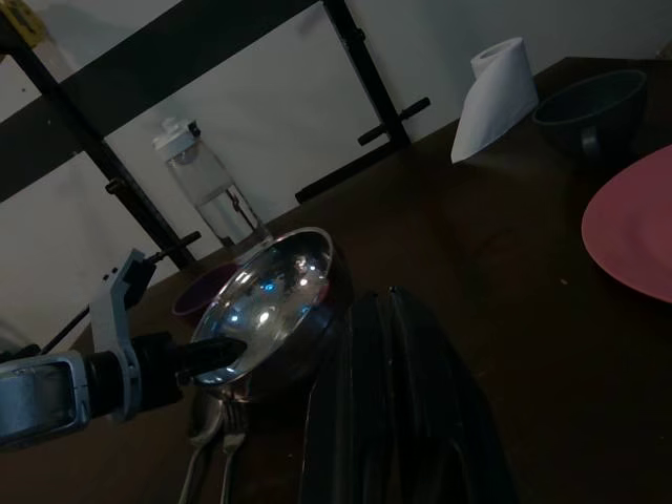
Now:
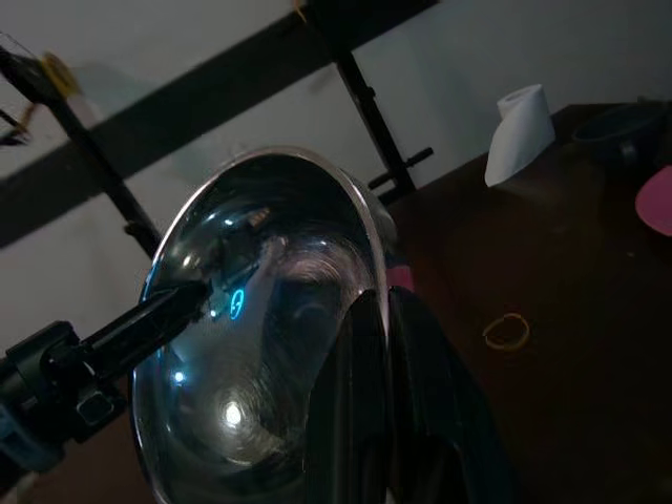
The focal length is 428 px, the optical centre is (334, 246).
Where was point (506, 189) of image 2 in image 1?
[468, 168]
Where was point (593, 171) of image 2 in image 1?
[559, 156]
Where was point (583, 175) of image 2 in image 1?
[546, 161]
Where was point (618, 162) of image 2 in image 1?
[580, 152]
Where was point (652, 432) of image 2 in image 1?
out of view
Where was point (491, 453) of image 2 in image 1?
on the gripper
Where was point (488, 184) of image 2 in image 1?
[453, 160]
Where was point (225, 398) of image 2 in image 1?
out of view
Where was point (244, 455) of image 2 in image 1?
out of view
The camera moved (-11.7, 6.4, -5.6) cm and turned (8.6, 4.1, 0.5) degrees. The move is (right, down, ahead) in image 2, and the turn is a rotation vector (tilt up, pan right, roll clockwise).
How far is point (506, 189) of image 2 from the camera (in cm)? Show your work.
In image 1: (468, 168)
Lens distortion: small
With the camera's turn undone = (468, 168) rotated by (-8.6, -4.1, -0.5) degrees = (433, 233)
Parallax in x = 433 − 506 = -73 px
Pixels from centre = 433 − 334 = 99 px
Depth = (focal length × move right − pixels from centre × move ahead) ÷ parallax = (428 × (-11.7) − 99 × (-5.6)) ÷ (-73) = (-5007.6 − (-554.4)) ÷ (-73) = -4453.2 ÷ (-73) = 61.0 cm
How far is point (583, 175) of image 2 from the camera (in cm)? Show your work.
In image 1: (546, 161)
Lens distortion: small
With the camera's turn undone = (546, 161) rotated by (-8.6, -4.1, -0.5) degrees = (505, 226)
Parallax in x = 505 − 583 = -78 px
Pixels from centre = 505 − 334 = 171 px
Depth = (focal length × move right − pixels from centre × move ahead) ÷ parallax = (428 × (-11.7) − 171 × (-5.6)) ÷ (-78) = (-5007.6 − (-957.6)) ÷ (-78) = -4050 ÷ (-78) = 51.9 cm
